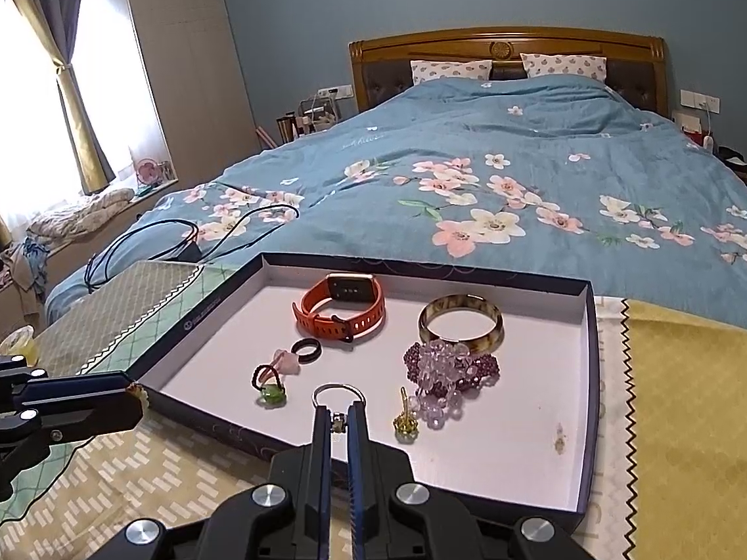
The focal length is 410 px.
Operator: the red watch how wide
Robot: 2.7 inches
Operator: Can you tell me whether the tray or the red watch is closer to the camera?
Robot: the tray
